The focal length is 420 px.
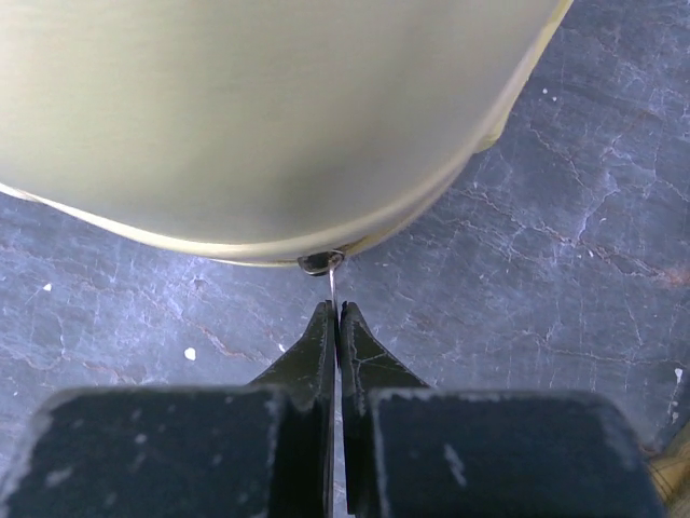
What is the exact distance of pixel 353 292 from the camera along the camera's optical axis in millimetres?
252

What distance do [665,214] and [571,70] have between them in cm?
10.4

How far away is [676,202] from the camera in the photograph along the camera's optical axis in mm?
250

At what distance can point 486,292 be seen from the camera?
0.821 feet

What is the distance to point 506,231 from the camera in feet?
0.83

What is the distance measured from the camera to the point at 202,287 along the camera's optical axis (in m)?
0.25

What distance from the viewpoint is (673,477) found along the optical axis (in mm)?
223

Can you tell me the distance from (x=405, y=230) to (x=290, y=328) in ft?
0.30

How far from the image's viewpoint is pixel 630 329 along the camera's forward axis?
0.25 metres

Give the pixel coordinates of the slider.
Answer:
(319, 261)

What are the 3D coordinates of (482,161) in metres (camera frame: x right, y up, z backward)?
(0.083, 0.060, -0.254)

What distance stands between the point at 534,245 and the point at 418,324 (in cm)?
8.4

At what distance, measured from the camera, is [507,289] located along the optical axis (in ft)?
0.82

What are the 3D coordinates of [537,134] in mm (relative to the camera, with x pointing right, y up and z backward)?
(117, 77, -254)

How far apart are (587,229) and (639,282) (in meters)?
0.04
